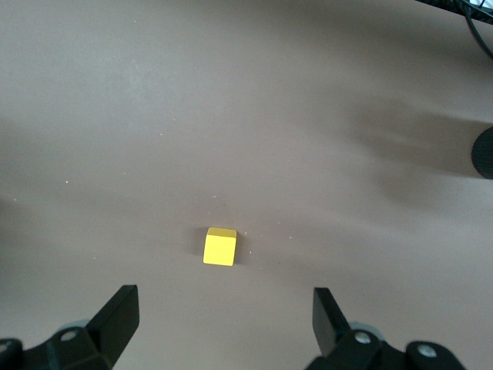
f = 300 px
Input: Could you tell me the width of the yellow block at 219,248?
Output: It measures about 51 millimetres.
Input: Let me know the depth of the yellow block at 219,248.
Output: Roughly 496 millimetres from the viewpoint.
